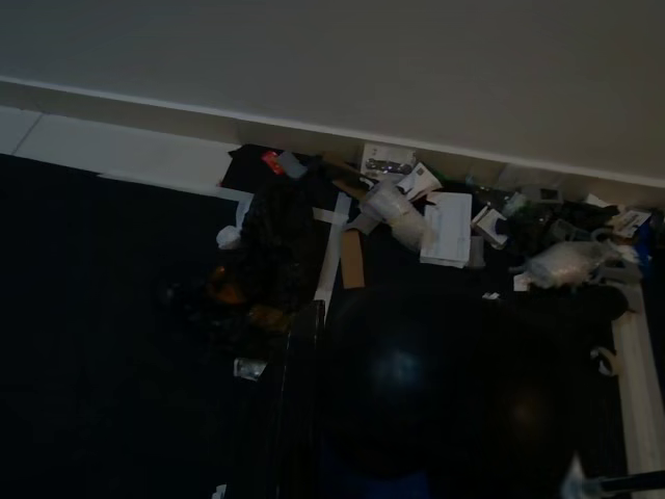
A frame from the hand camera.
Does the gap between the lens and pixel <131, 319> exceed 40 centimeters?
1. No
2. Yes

2. Yes

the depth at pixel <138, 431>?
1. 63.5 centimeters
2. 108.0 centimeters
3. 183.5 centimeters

1. 63.5 centimeters

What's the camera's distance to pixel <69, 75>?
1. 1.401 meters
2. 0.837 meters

2. 0.837 meters

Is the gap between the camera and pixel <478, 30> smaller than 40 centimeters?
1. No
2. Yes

1. No

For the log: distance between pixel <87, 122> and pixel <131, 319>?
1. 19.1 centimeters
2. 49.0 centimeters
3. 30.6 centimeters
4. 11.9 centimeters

2. 49.0 centimeters

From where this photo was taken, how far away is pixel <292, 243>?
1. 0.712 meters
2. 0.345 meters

1. 0.712 meters

